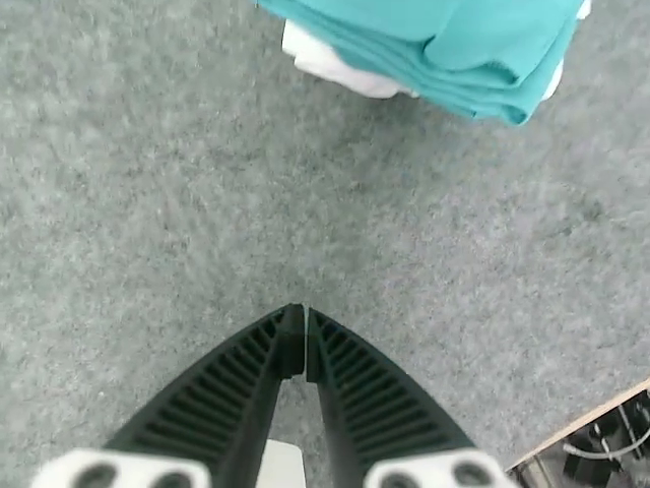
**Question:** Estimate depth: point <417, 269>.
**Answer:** around 25.4 centimeters

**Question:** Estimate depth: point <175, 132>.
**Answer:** around 24.0 centimeters

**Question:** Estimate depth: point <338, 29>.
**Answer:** around 21.2 centimeters

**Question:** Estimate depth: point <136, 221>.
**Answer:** around 23.8 centimeters

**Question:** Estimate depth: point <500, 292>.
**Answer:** around 25.8 centimeters

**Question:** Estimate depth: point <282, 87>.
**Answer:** around 24.6 centimeters

